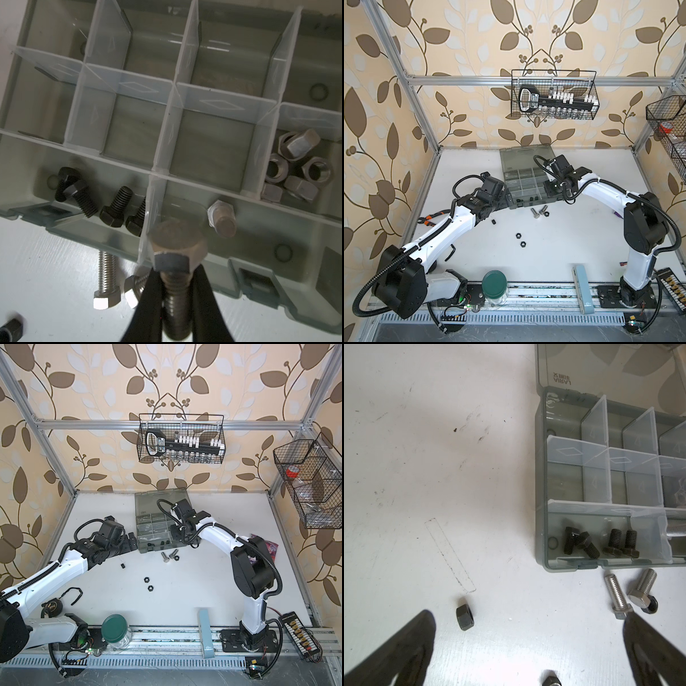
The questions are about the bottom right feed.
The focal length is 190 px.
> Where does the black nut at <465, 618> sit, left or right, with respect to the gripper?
left
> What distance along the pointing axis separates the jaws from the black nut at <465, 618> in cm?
6.5 centimetres
